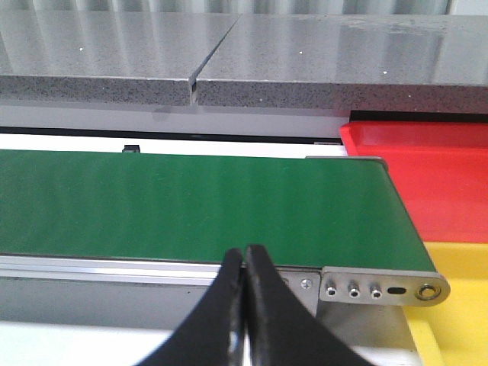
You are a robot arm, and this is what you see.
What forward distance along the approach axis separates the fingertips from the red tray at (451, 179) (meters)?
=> 0.339 meters
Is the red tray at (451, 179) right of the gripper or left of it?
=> right
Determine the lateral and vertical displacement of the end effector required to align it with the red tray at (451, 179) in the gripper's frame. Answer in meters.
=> 0.253 meters to the right; 0.099 meters down
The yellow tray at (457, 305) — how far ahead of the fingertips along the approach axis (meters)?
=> 0.150 meters
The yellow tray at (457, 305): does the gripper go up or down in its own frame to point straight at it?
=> down
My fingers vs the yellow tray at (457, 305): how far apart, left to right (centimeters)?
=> 16.9 centimeters to the right
